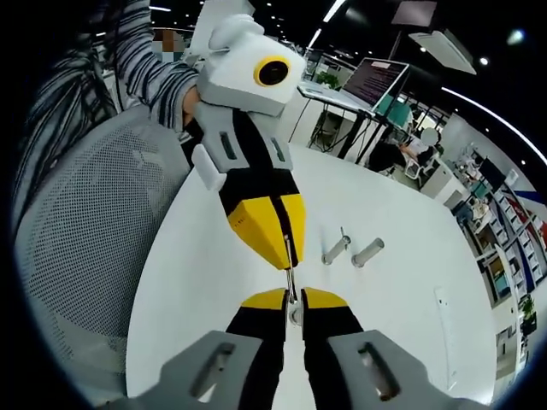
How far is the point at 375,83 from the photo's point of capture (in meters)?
0.477

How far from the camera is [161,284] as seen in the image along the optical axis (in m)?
0.172

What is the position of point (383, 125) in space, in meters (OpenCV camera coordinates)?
(1.165, -0.983, 1.755)

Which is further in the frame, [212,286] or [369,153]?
[369,153]

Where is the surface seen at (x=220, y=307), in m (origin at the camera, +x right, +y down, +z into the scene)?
(-0.076, 0.118, 0.183)

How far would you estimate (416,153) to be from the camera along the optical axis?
6.104ft

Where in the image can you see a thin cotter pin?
(291, 270)

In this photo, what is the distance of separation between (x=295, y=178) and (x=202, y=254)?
0.259m

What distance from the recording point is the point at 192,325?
155 millimetres

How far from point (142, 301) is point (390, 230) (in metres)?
0.497

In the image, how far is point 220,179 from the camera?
0.340 ft

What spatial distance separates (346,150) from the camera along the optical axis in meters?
0.820

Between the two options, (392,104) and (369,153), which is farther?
(369,153)

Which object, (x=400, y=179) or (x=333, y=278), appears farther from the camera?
(x=400, y=179)

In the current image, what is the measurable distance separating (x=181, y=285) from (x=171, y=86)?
0.734 ft

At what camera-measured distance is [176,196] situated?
268mm

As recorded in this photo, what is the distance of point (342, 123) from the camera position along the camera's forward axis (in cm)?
212.2

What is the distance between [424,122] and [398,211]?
18.934 ft
